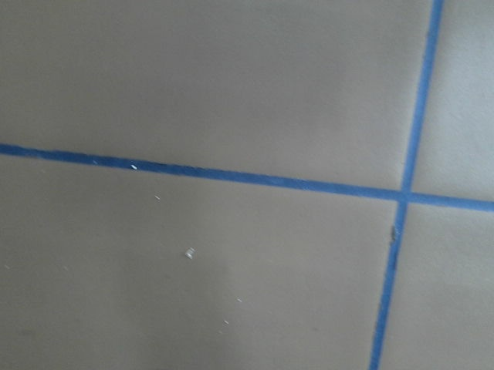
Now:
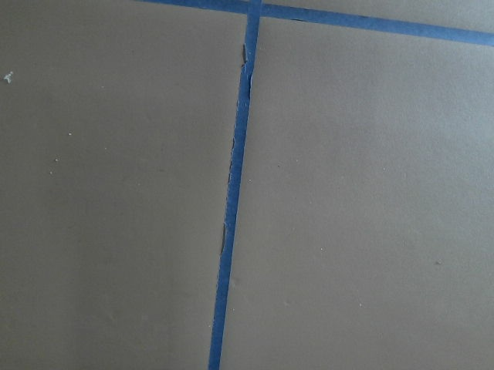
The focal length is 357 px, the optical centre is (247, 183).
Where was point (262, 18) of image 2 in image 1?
[410, 204]
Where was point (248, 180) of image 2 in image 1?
[392, 338]
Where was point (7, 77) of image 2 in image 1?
[188, 253]
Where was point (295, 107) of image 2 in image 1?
[434, 277]
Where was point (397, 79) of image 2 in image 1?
out of view
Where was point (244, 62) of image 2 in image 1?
[393, 241]
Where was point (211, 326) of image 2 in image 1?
out of view
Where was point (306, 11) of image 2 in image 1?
[448, 199]
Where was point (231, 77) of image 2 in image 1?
[381, 253]
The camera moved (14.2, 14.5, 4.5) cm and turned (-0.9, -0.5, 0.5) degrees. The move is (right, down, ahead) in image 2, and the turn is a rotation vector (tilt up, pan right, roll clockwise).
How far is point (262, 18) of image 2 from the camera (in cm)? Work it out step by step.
In image 1: (410, 204)
Lens distortion: small
With the camera's turn undone = (410, 204) rotated by (0.9, 0.5, -0.5) degrees = (414, 197)
Parallax in y = 197 - 18 = 179 px
Pixels from centre = 197 - 183 = 14 px
Depth = (focal length * move down - pixels from centre * move ahead) / parallax = (357 * 14.5 - 14 * 4.5) / 179 = (5176.5 - 63) / 179 = 5113.5 / 179 = 28.6 cm
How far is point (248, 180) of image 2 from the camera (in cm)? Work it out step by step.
In image 1: (392, 338)
Lens distortion: small
With the camera's turn undone = (392, 338) rotated by (0.9, 0.5, -0.5) degrees = (396, 331)
Parallax in y = 331 - 180 = 151 px
Pixels from centre = 331 - 183 = 148 px
Depth = (focal length * move down - pixels from centre * move ahead) / parallax = (357 * 14.5 - 148 * 4.5) / 151 = (5176.5 - 666) / 151 = 4510.5 / 151 = 29.9 cm
